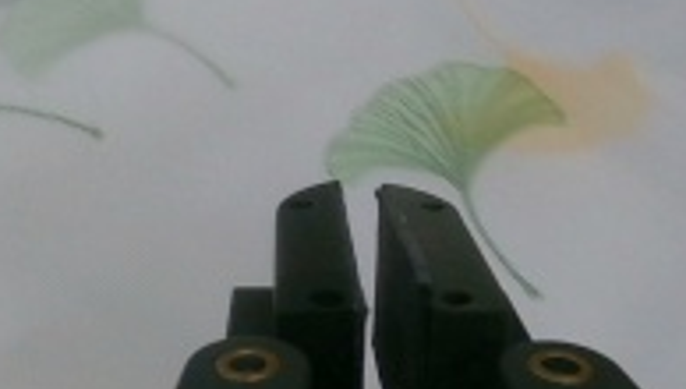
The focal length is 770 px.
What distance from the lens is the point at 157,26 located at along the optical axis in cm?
19.3

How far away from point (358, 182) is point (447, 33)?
2.05 inches

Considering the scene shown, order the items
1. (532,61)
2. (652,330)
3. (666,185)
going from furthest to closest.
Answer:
(532,61), (666,185), (652,330)

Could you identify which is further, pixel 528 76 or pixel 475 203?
pixel 528 76

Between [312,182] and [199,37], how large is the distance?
0.169ft

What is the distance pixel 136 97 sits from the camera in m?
0.180

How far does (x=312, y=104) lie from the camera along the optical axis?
0.182 meters

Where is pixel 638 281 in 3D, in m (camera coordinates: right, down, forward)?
(0.060, 0.018, 0.159)

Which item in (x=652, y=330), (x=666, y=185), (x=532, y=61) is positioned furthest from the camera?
(x=532, y=61)

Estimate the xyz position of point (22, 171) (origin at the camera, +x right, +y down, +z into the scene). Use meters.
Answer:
(-0.070, -0.005, 0.165)

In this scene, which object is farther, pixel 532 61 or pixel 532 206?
pixel 532 61

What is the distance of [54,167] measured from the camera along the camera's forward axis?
16.6 cm

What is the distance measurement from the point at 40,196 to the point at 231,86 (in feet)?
0.167

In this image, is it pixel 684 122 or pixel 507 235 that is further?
pixel 684 122

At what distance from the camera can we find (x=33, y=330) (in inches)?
5.67

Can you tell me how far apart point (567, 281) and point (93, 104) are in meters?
0.112

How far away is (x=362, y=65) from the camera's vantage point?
190mm

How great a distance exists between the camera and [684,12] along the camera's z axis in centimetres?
20.9

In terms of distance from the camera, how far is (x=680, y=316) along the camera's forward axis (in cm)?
15.4

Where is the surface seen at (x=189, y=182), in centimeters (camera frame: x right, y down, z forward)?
(-3.4, -0.2, 16.7)

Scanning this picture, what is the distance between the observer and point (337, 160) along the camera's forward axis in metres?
0.173

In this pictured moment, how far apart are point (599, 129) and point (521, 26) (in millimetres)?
36

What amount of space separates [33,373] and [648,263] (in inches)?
4.92
